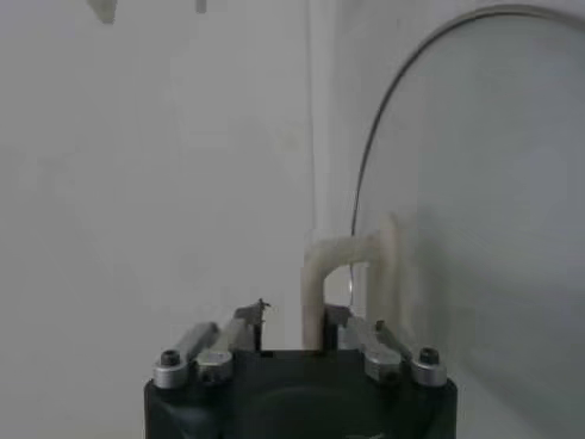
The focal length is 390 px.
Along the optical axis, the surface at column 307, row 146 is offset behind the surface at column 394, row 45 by 272 mm.
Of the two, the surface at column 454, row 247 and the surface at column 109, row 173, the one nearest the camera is the surface at column 454, row 247.
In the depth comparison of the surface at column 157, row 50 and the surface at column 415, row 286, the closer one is the surface at column 415, row 286.
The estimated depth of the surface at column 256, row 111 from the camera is 534 mm.
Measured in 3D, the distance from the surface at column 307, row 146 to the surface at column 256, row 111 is 84 mm.
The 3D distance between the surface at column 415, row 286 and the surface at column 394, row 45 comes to 159 mm.
